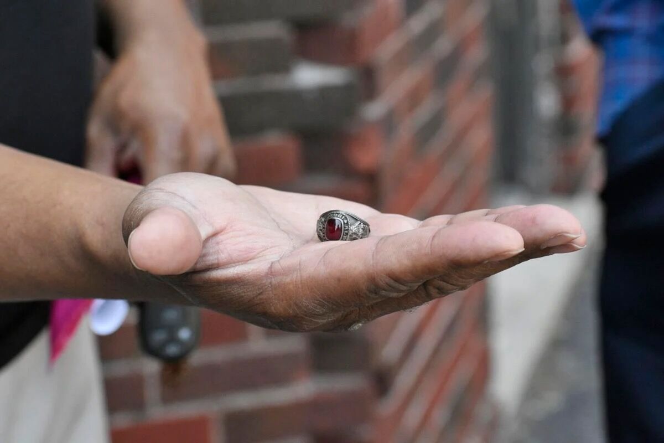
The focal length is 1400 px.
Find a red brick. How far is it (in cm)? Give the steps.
Position in the image: (238, 375)
Opposite edges: (162, 389), (307, 360)
Span in pixels = sqrt((307 - 162)**2 + (389 - 360)**2) = 148 px
True span ~ 19.0 cm
Distance from the camera = focal length * true span / span in pixels = 1400 * 19.0 / 148 = 179.7 cm
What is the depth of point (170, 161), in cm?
139.6
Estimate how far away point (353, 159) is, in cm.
182.3
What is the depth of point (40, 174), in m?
1.156
